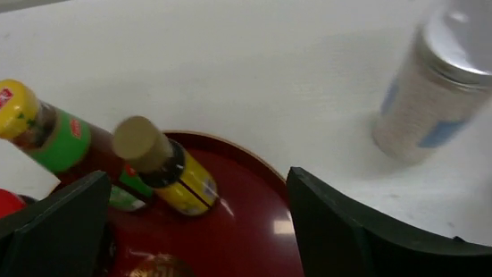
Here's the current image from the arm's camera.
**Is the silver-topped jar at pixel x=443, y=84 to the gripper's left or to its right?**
Confirmed: right.

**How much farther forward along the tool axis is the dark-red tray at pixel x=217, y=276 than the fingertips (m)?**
About 0.020 meters along the axis.

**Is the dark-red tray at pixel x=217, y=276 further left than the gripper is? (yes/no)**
no

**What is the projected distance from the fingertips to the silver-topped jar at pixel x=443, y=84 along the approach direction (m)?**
0.070 meters along the approach axis.

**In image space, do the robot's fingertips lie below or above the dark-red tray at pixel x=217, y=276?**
The robot's fingertips appear above the dark-red tray at pixel x=217, y=276 in the photo.

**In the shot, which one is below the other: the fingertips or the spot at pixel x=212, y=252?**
The spot at pixel x=212, y=252 appears below the fingertips in the shot.

